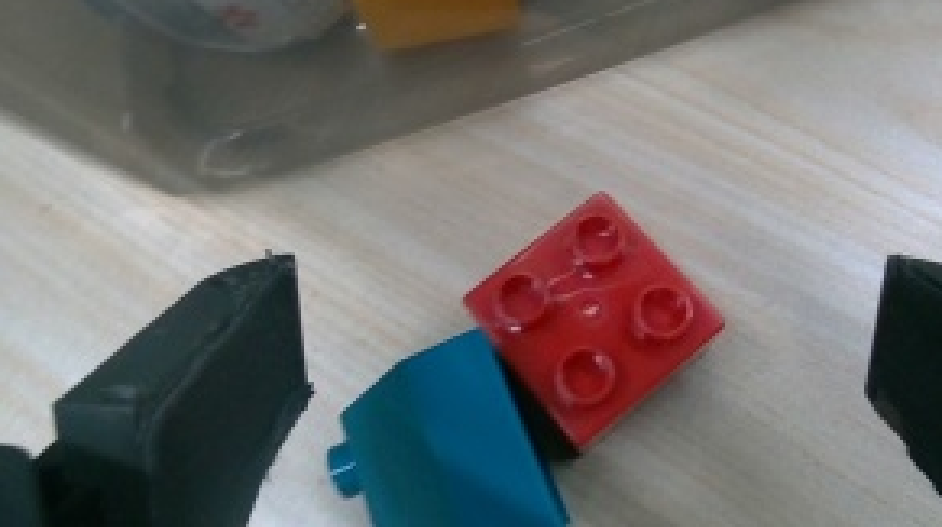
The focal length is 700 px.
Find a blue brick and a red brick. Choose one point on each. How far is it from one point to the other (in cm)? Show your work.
Blue brick: at (448, 483), depth ≈ 9.7 cm
Red brick: at (594, 311), depth ≈ 11.6 cm
Offset across the image ≈ 3.1 cm
Depth offset = 11.6 - 9.7 = 1.9 cm
Total distance = √(offset across the image² + depth offset²) = √(3.1² + 1.9²) = 3.6 cm
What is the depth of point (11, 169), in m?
0.16
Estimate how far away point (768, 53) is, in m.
0.15
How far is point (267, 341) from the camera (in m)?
0.08
